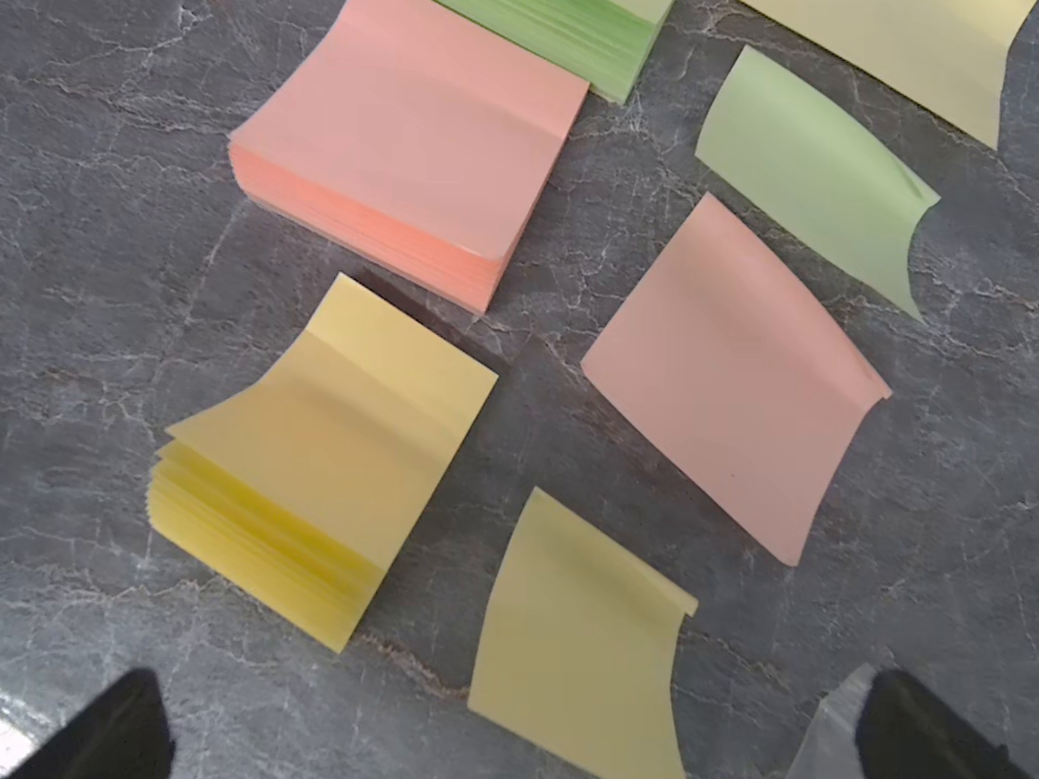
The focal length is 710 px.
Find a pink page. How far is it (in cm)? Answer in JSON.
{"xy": [720, 360], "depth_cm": 20.7}
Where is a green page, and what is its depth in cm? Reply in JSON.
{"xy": [797, 155], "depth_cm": 22.8}
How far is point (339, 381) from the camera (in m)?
0.192
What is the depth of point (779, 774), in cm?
18.9
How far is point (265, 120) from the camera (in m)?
0.194
